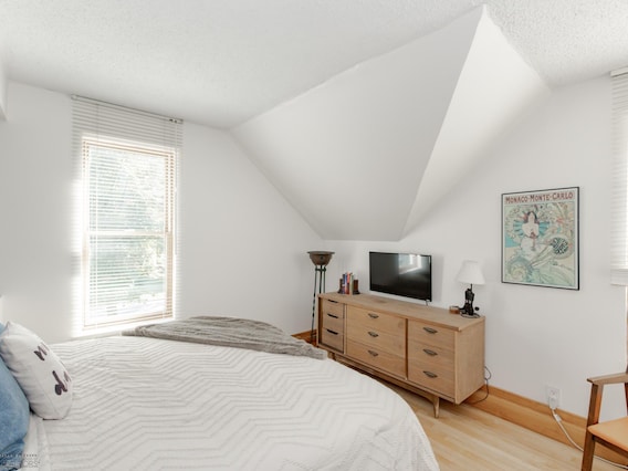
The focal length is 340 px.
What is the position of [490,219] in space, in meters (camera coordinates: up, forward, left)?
(0.13, 2.79, -1.47)

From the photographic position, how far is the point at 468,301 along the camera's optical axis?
2.81 metres

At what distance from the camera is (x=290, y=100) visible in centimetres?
286

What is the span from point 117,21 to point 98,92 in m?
1.18

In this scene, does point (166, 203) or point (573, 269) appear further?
point (166, 203)

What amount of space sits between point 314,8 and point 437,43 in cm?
72

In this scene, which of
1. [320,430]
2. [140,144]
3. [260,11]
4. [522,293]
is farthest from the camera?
[140,144]

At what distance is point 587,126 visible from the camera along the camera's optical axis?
7.58 feet

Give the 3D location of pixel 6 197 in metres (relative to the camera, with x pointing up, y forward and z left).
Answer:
(0.29, 2.67, 2.31)

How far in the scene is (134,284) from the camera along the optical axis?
3234mm

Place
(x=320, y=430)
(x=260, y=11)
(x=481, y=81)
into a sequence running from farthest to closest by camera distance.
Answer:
(x=481, y=81), (x=260, y=11), (x=320, y=430)

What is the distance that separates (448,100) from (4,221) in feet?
10.8

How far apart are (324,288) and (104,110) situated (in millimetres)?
3016

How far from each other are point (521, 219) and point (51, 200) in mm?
3719

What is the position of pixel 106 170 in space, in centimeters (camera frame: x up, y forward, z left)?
(57, 308, 181)

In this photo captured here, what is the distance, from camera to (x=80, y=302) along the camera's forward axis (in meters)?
2.95

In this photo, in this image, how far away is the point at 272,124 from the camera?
3235 millimetres

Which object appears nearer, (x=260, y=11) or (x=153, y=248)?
(x=260, y=11)

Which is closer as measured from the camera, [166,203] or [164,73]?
[164,73]

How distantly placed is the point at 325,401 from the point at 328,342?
2.33 m

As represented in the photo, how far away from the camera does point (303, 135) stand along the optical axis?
3126mm

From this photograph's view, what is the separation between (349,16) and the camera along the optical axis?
1.75 m

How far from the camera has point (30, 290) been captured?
276 centimetres
